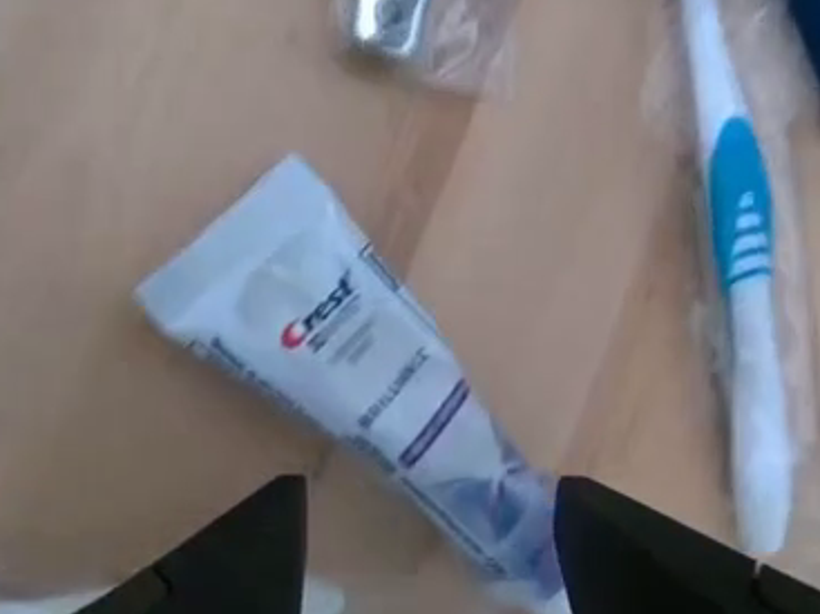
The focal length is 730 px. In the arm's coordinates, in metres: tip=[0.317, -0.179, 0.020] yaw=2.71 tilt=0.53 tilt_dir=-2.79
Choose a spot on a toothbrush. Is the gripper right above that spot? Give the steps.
Toothbrush: at (733, 168)
Going straight down, the gripper lands at: (415, 507)
Gap right in the picture ≈ 0.071 m
Gap up in the picture ≈ 0.063 m
Picture right, in the arm's axes = (cos(yaw), sin(yaw)) = (cos(2.71), sin(2.71)) = (-0.908, 0.418)
Picture up, in the arm's axes = (-sin(yaw), cos(yaw)) = (-0.418, -0.908)
Move = gap right × picture right + gap up × picture up = 0.071 × (-0.908, 0.418) + 0.063 × (-0.418, -0.908) = (-0.091, -0.028) m
New position = tip + move = (0.317, -0.179) + (-0.091, -0.028) = (0.226, -0.207) m
Distance to move = √((-0.091)² + (-0.028)²) = 0.095 m
Lined up (within 0.02 m)? 0.095 ≥ 0.02, so no
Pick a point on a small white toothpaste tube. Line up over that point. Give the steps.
Small white toothpaste tube: at (282, 300)
Going straight down, the gripper lands at: (415, 507)
Gap right in the picture ≈ -0.021 m
Gap up in the picture ≈ 0.032 m
Picture right, in the arm's axes = (cos(yaw), sin(yaw)) = (cos(2.71), sin(2.71)) = (-0.908, 0.418)
Picture up, in the arm's axes = (-sin(yaw), cos(yaw)) = (-0.418, -0.908)
Move = gap right × picture right + gap up × picture up = -0.021 × (-0.908, 0.418) + 0.032 × (-0.418, -0.908) = (0.006, -0.038) m
New position = tip + move = (0.317, -0.179) + (0.006, -0.038) = (0.323, -0.217) m
Distance to move = √(0.006² + (-0.038)²) = 0.038 m
Lined up before moving (within 0.02 m)? 0.038 ≥ 0.02, so no
